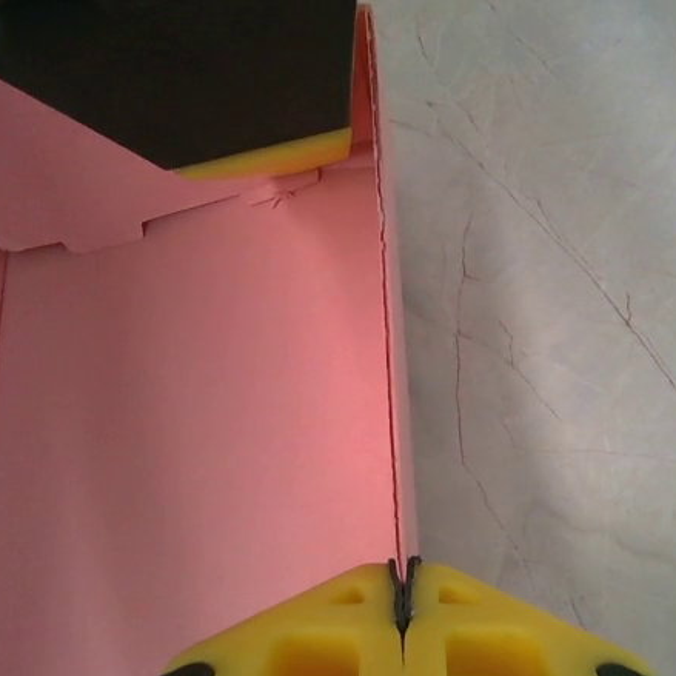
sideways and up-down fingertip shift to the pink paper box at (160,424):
5.4cm left, then 0.3cm up
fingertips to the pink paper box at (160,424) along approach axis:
4.7cm
